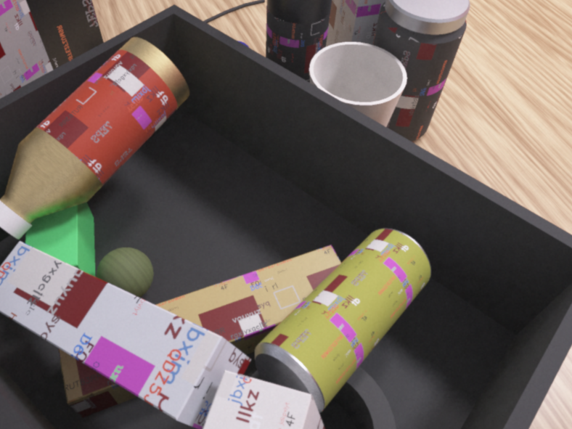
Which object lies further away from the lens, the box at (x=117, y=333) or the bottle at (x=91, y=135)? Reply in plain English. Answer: I think the bottle.
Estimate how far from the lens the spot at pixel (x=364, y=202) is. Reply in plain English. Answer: 0.433 metres.
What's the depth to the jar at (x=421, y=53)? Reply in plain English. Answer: Somewhere near 0.437 metres.
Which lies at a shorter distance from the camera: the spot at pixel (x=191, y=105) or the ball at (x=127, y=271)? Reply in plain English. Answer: Should be the ball at (x=127, y=271).
